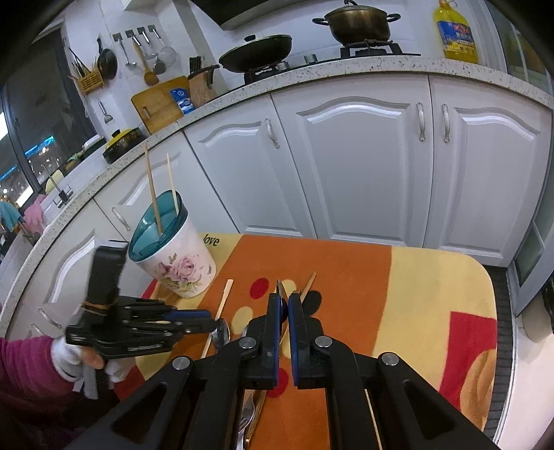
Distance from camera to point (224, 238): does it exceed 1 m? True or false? False.
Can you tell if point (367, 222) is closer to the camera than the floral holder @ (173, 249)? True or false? False.
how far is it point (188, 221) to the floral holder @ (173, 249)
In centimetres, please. Around 4.7 cm.
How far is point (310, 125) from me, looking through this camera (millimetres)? Around 547 mm.
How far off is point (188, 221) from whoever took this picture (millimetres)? Around 286 mm.
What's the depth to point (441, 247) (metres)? Around 0.627 m.
